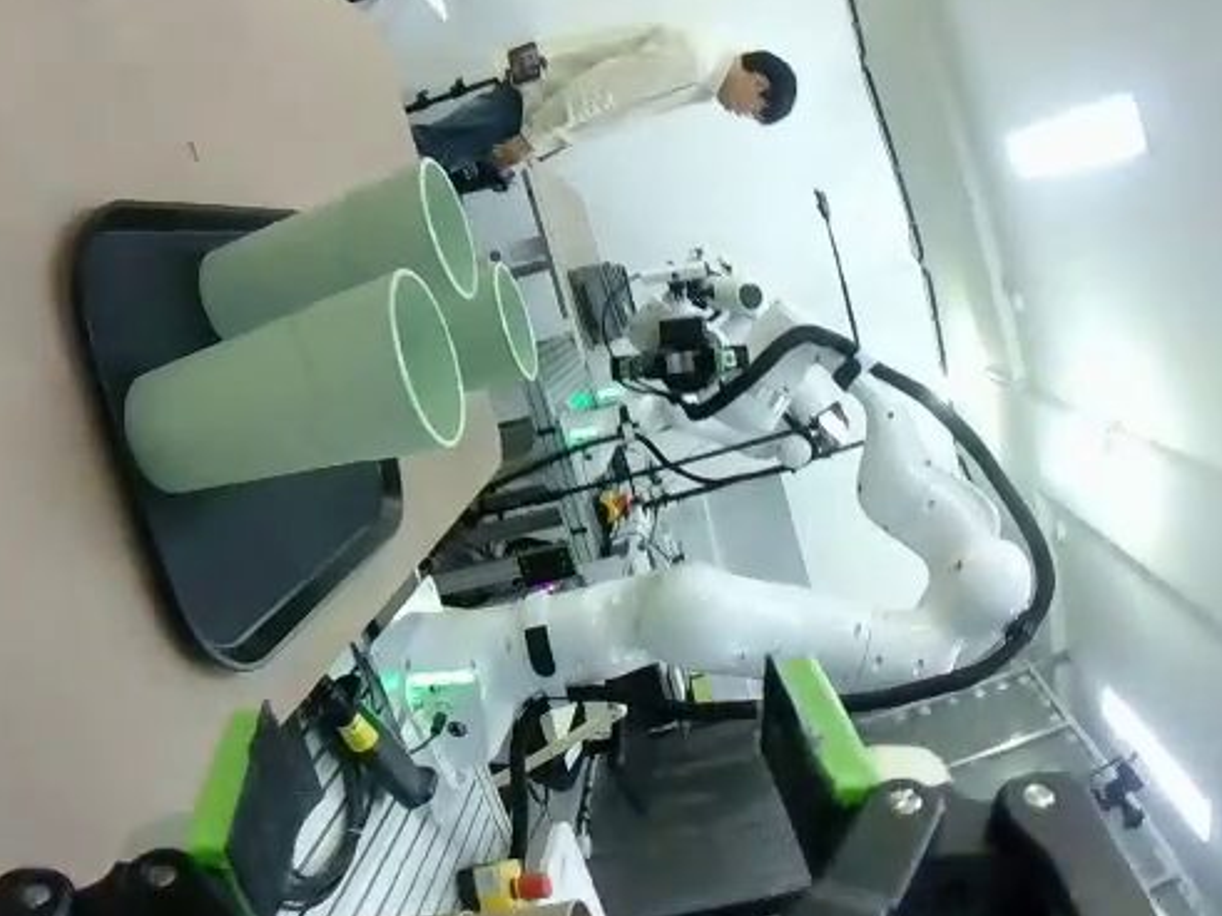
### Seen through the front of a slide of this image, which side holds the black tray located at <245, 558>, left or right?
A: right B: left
B: left

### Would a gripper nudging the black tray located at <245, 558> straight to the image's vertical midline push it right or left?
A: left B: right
B: right

